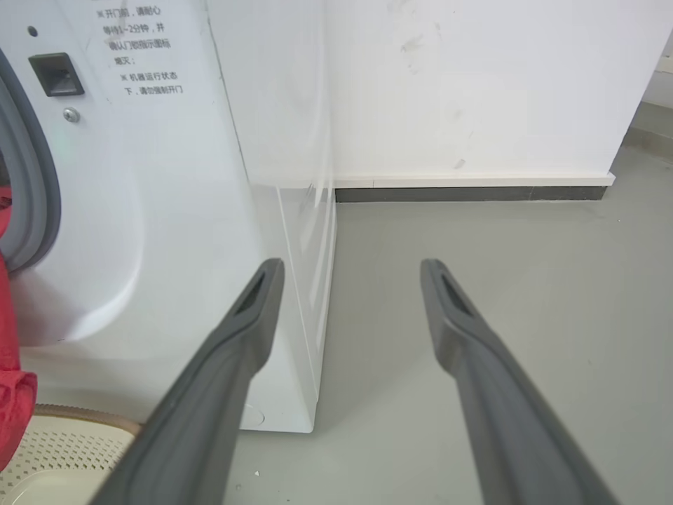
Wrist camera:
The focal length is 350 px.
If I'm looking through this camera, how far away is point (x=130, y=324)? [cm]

31.2

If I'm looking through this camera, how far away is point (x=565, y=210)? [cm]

82.5

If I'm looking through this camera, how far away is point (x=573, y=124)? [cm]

72.3

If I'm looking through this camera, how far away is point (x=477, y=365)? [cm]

7.7

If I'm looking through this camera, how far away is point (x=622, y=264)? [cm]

68.1

